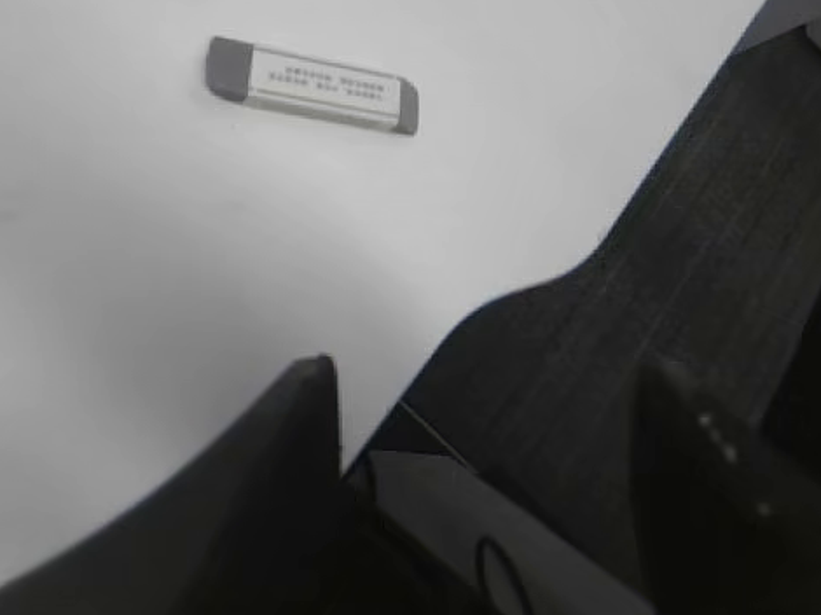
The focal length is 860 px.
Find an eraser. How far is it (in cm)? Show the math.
Pixel: (313, 86)
Edges: (205, 64), (418, 113)
Size in the image = √((418 - 205)² + (113 - 64)²) = 219 px
Physical size ≈ 6.4 cm
Depth = focal length · physical size / size in the image = 860 · 6.4 / 219 = 25.1 cm
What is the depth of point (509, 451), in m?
1.041
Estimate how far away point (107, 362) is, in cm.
21.4
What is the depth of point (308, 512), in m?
0.101
